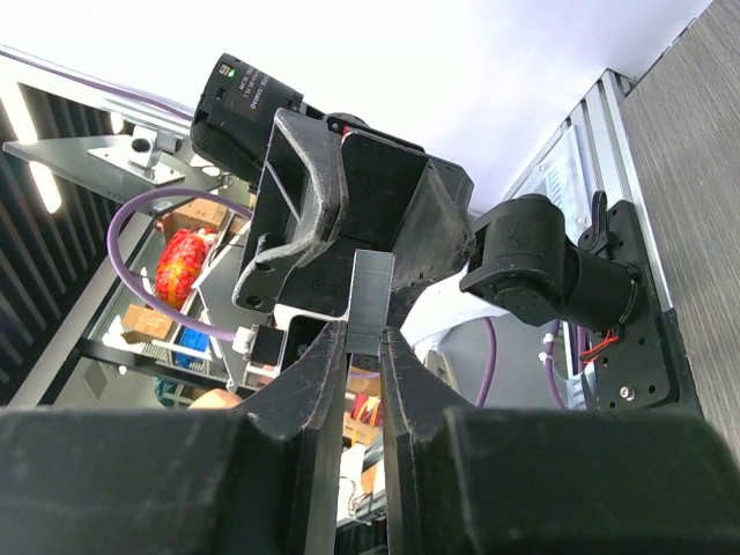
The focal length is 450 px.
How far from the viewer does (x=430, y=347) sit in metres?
0.81

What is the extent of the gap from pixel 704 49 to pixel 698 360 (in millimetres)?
281

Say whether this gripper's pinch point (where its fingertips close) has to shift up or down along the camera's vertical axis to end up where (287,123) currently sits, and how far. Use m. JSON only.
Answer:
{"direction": "up", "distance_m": 0.074}

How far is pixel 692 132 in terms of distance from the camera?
0.38 metres

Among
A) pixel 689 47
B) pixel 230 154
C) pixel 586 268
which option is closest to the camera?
pixel 230 154

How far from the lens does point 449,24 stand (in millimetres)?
527

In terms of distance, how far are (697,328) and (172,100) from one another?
70.6cm

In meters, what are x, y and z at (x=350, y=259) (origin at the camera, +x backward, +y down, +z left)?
(-0.230, -0.009, 0.011)

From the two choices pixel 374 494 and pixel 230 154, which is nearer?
pixel 230 154

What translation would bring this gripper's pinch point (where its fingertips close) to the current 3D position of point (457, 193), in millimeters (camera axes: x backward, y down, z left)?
(-14, -48, -34)

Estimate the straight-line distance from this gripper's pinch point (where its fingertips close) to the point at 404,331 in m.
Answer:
0.34

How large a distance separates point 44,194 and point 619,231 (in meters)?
3.86

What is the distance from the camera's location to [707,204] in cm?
34.2

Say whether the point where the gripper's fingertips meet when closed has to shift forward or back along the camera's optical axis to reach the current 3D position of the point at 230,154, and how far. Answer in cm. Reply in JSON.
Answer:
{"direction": "forward", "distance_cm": 13.3}

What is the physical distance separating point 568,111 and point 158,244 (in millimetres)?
4651

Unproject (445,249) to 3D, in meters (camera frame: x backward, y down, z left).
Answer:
(-0.151, -0.009, -0.025)

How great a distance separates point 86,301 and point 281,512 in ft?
16.16

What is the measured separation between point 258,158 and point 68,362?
4579mm

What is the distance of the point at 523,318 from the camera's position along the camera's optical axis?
0.37 metres

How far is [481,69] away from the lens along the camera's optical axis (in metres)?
0.57

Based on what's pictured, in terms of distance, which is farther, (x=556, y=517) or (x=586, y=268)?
(x=586, y=268)

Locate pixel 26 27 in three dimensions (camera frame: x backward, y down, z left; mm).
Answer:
(-613, -341, 472)

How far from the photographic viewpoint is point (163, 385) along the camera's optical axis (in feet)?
15.08

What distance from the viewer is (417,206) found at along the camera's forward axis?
198 millimetres

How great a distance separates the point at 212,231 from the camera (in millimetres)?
4042

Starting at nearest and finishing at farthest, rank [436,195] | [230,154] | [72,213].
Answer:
[436,195], [230,154], [72,213]

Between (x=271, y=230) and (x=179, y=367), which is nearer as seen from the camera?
(x=271, y=230)
